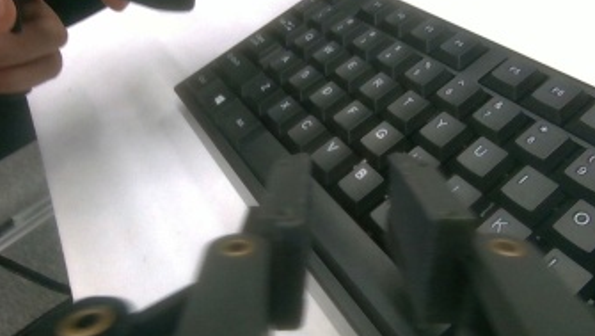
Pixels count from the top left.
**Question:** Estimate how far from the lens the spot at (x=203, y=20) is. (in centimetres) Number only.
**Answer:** 29.1

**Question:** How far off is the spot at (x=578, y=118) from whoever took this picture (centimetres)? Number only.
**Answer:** 13.4

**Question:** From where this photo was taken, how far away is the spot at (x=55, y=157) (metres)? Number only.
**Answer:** 0.241

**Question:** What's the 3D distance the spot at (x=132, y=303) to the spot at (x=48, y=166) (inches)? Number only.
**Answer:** 4.7

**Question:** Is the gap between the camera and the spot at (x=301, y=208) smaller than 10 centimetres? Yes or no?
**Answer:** yes

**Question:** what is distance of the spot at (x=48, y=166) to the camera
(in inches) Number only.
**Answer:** 9.4

